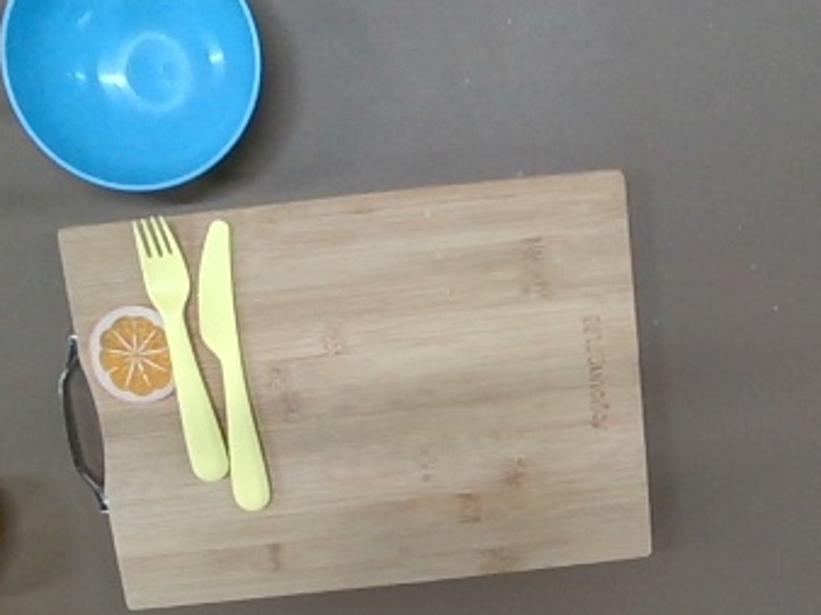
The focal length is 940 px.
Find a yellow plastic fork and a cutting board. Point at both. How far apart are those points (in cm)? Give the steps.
Yellow plastic fork: pixel (168, 280), depth ≈ 53.9 cm
Cutting board: pixel (438, 339), depth ≈ 55.4 cm
Offset in the image plane ≈ 15.8 cm
Depth offset = 55.4 - 53.9 = 1.5 cm
Distance = √(offset in the image plane² + depth offset²) = √(15.8² + 1.5²) = 15.9 cm
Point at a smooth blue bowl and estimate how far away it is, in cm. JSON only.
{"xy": [129, 61], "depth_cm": 52.2}
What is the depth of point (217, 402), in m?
0.55
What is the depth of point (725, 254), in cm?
56.3
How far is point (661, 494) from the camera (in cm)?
58.8
